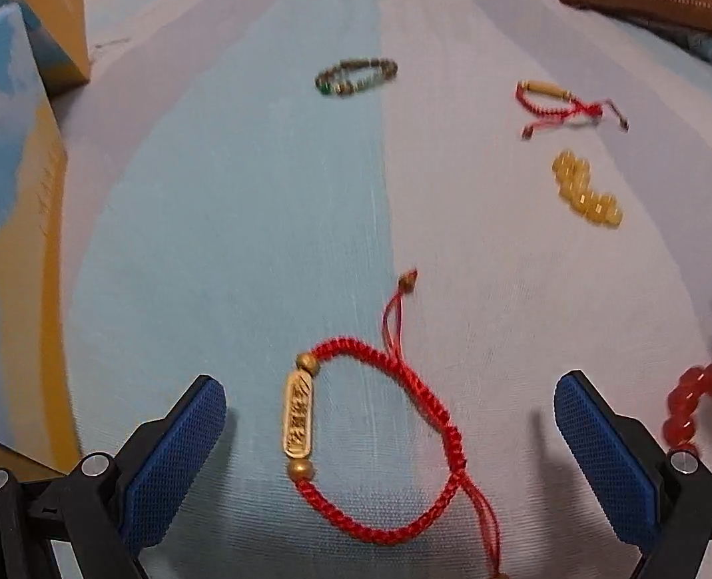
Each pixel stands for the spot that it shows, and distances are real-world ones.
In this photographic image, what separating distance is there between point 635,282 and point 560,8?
0.654m

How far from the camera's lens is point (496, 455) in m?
0.119

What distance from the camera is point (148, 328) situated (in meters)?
0.147

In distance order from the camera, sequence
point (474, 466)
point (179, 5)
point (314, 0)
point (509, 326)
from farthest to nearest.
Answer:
1. point (179, 5)
2. point (314, 0)
3. point (509, 326)
4. point (474, 466)

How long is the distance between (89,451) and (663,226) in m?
0.291

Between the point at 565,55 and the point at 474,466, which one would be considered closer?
the point at 474,466

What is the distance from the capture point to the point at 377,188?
0.192 m

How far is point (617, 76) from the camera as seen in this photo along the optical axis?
32.1 cm

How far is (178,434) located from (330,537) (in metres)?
0.055

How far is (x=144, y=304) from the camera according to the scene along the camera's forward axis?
0.154 m

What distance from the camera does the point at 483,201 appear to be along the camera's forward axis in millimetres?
187

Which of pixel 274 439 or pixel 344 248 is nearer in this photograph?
pixel 274 439

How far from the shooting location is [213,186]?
195 millimetres

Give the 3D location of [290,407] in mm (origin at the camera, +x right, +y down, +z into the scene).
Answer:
(-21, 38, 127)

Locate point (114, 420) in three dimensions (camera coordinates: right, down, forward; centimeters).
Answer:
(-8.9, 4.8, 12.6)

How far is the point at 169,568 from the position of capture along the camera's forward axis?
97 mm

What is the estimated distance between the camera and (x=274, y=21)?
38.6 centimetres

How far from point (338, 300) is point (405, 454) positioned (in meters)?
0.063

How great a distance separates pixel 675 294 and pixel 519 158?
4.51 inches

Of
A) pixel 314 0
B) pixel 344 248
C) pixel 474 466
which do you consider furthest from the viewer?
pixel 314 0

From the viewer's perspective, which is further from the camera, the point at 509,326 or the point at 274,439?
the point at 509,326

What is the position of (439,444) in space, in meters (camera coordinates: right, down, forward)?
(0.026, 0.050, 0.122)

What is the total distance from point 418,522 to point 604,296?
121mm
